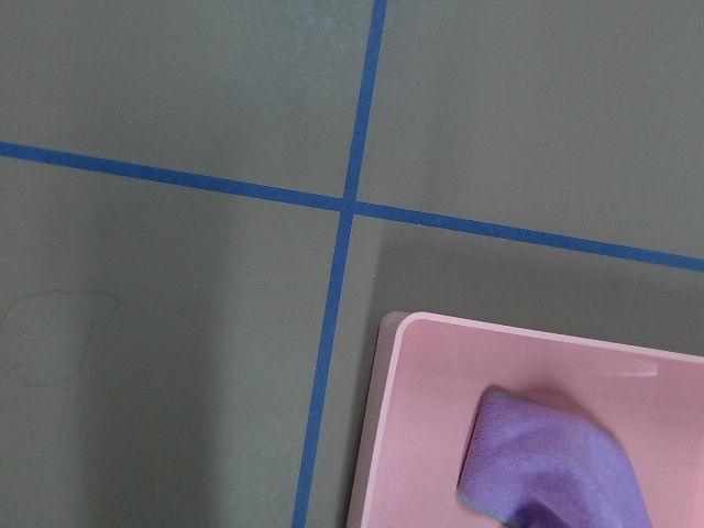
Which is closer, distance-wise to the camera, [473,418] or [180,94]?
[180,94]

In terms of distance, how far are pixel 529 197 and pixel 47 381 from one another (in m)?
0.384

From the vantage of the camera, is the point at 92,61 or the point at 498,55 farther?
the point at 498,55

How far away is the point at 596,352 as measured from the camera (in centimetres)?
40.8

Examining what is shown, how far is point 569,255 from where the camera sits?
1.331ft

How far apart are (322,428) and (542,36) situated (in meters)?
0.350

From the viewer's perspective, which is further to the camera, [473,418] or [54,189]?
[473,418]

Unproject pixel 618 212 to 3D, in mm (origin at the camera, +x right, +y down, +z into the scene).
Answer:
(214, -40, 410)

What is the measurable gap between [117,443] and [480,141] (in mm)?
353

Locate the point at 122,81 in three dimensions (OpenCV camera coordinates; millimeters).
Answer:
(-166, -130, 366)

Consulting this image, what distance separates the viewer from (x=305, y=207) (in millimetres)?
382

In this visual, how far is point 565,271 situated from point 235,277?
25.8 cm

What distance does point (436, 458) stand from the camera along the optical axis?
0.396 metres

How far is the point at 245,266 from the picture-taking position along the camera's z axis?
0.377 m

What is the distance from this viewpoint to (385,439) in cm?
38.9

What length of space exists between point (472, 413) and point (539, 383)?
5.9 centimetres

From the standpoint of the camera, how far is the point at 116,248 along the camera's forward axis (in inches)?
14.44

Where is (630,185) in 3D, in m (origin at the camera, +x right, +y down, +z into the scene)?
(0.224, -0.062, 0.411)

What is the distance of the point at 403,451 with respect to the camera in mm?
391

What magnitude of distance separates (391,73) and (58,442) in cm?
36.5

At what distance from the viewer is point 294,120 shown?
38.0 centimetres
